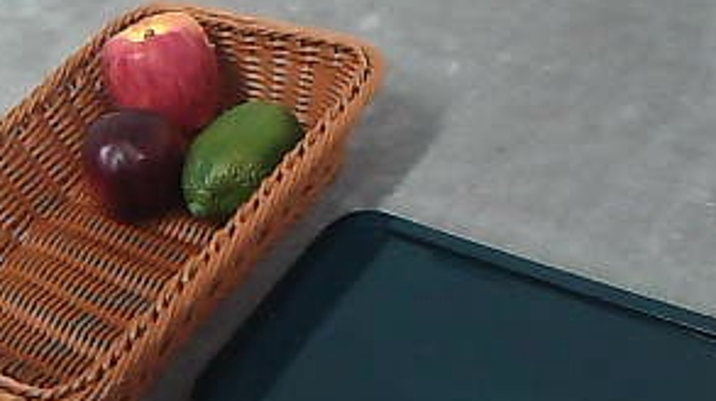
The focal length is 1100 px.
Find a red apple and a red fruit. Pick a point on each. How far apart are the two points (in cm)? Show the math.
Red apple: at (160, 67), depth ≈ 62.4 cm
Red fruit: at (133, 152), depth ≈ 59.1 cm
Offset in the image plane ≈ 5.3 cm
Depth offset = 62.4 − 59.1 = 3.3 cm
Total distance = √(offset in the image plane² + depth offset²) = √(5.3² + 3.3²) = 6.2 cm
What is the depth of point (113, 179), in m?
0.597
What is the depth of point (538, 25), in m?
0.702
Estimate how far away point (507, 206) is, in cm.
59.3
